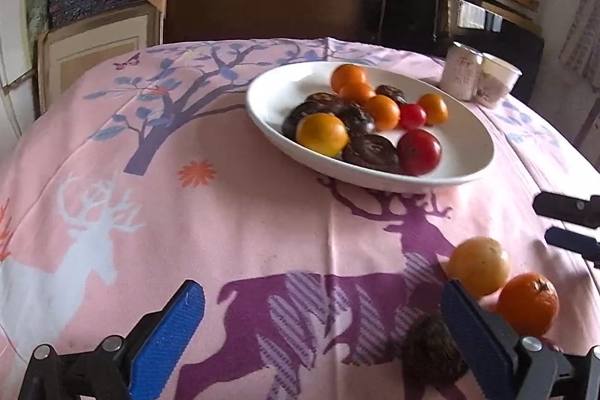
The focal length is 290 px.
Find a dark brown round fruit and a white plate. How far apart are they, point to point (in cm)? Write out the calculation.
Dark brown round fruit: pixel (365, 151), depth ≈ 21.4 cm
White plate: pixel (467, 144), depth ≈ 28.3 cm
Offset across the image ≈ 12.8 cm
Depth offset = 28.3 - 21.4 = 6.9 cm
Straight-line distance = √(offset across the image² + depth offset²) = √(12.8² + 6.9²) = 14.5 cm
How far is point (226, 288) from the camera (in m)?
0.153
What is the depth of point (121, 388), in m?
0.047
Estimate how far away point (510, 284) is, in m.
0.147
